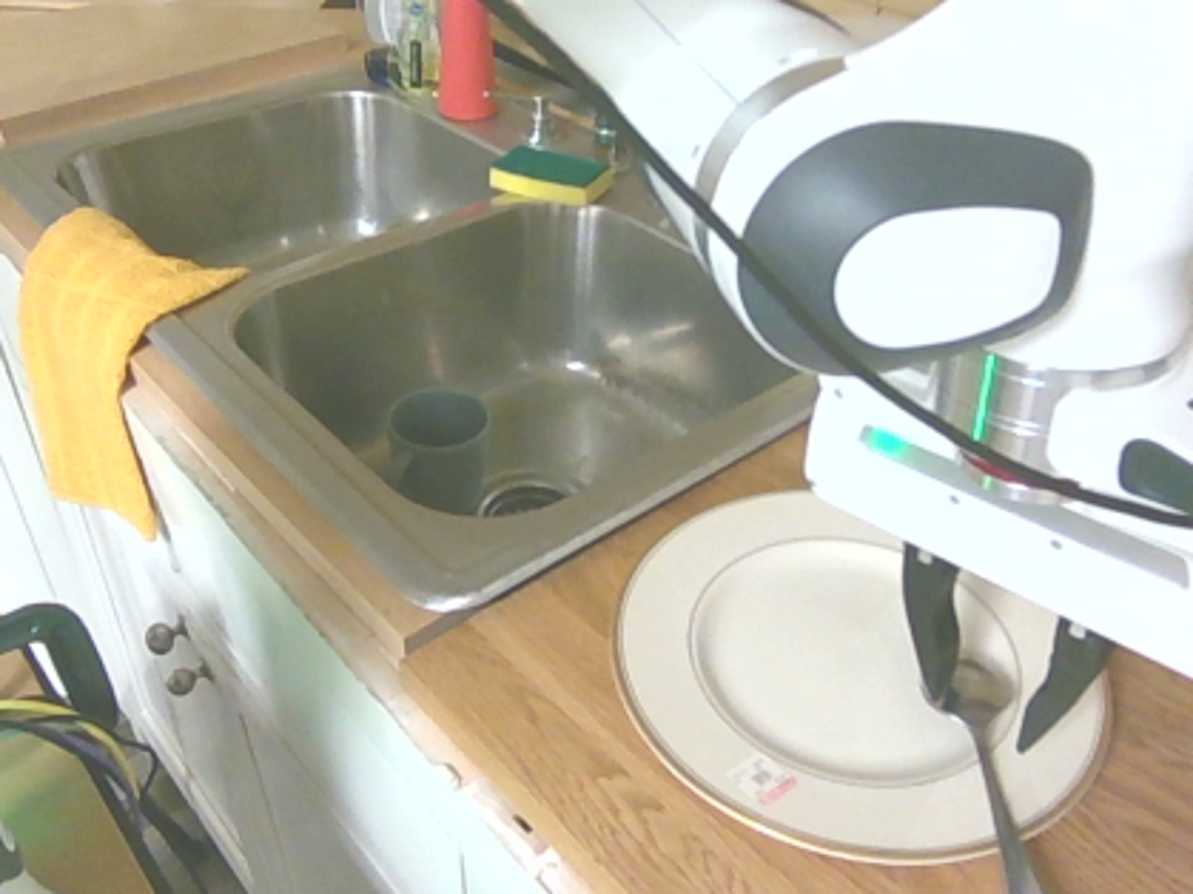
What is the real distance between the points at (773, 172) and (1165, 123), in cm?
11.7
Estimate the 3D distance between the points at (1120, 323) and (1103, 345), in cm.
0.9
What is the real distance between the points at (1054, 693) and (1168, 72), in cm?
26.4
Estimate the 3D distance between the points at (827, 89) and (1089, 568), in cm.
21.5
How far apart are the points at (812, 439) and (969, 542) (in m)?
0.082
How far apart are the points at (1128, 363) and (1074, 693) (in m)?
0.162
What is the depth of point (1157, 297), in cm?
36.7
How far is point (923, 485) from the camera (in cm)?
47.2
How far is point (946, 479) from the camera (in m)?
0.464
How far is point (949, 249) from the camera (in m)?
0.327
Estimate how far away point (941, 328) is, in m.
0.341
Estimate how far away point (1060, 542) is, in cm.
43.2
